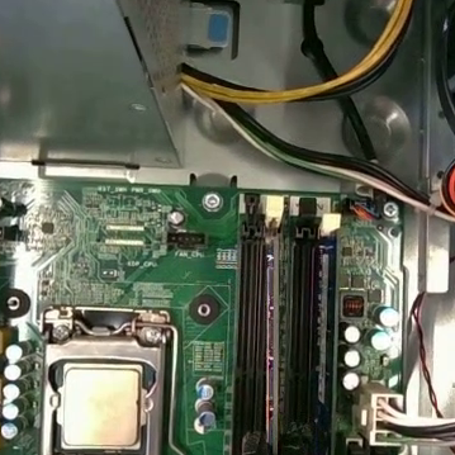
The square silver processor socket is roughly 0.03 meters across.
